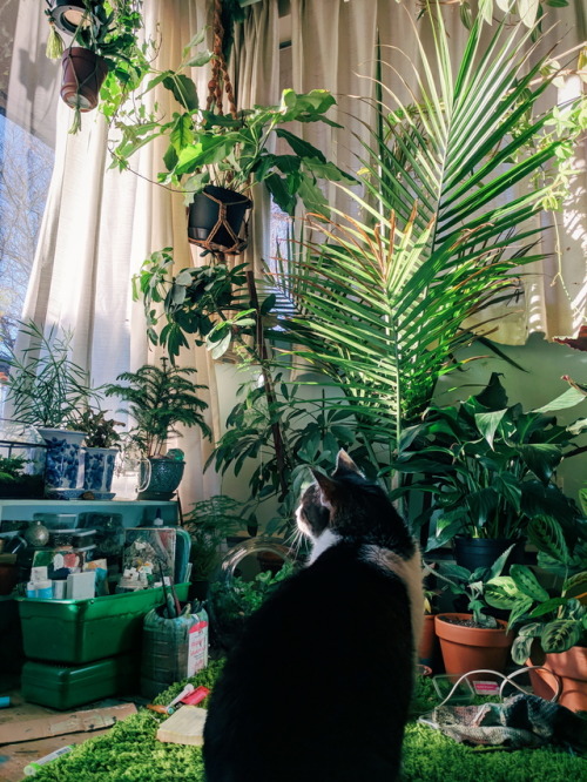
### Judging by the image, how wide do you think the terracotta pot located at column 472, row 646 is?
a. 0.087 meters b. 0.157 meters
b

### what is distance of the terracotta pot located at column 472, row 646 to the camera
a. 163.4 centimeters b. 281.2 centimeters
a

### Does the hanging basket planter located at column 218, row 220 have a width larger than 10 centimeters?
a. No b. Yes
b

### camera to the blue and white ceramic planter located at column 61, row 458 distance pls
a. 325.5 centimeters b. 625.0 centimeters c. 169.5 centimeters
c

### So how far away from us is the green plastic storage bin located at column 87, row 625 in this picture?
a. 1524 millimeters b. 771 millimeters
a

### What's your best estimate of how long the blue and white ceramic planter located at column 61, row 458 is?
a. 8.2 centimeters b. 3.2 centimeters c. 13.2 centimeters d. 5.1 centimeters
c

